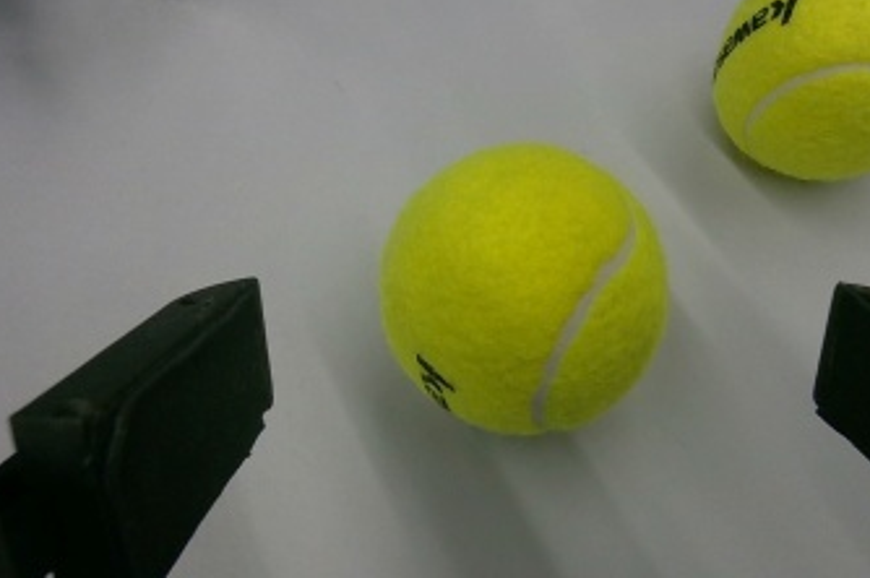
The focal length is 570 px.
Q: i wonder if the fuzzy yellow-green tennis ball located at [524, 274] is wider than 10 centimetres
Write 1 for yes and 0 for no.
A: 0
